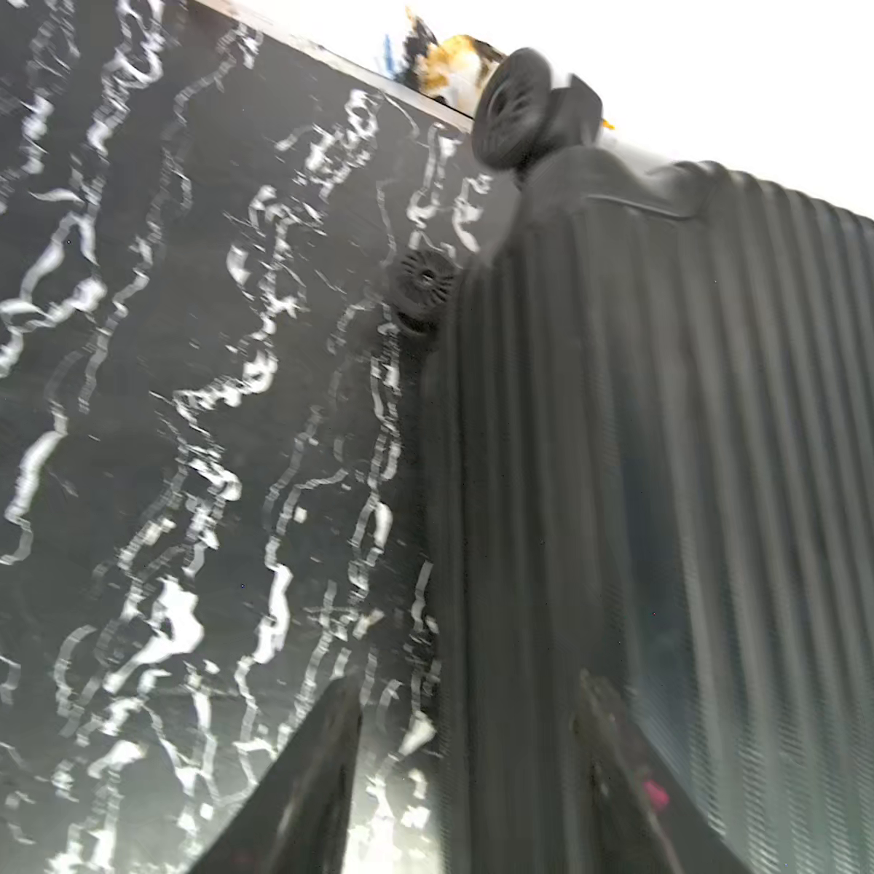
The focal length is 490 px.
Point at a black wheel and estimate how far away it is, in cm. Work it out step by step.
Pixel: (421, 274)
Endpoints: (400, 328), (434, 251)
Size in the image = √((434 − 400)² + (328 − 251)²) = 84 px
Physical size ≈ 6.6 cm
Distance = focal length × physical size ÷ size in the image = 490 × 6.6 ÷ 84 = 38.5 cm
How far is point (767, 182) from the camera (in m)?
0.233
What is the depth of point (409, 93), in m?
0.434
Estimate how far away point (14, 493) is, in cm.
26.4
